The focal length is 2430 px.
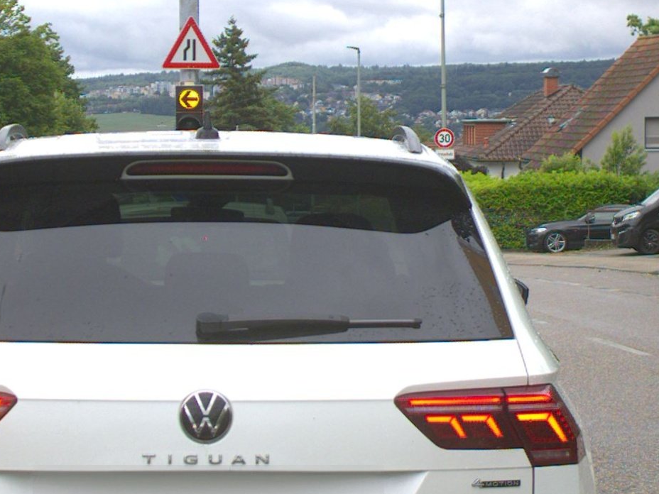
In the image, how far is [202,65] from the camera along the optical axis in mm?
33937

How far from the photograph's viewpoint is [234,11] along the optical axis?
33.9 m

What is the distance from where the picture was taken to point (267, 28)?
3412cm

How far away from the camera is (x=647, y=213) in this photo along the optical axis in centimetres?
6243

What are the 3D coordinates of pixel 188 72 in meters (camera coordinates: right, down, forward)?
(-1.97, -2.42, 33.94)

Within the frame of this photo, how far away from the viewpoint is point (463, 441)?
4.97 meters

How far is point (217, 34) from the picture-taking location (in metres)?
34.0

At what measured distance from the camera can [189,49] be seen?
33.5m

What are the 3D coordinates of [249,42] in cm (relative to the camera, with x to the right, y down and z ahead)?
(-111, -284, 3392)

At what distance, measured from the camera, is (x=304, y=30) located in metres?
33.9

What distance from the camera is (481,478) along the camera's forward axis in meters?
4.97

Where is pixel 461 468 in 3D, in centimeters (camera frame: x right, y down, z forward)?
(27, 45, 497)
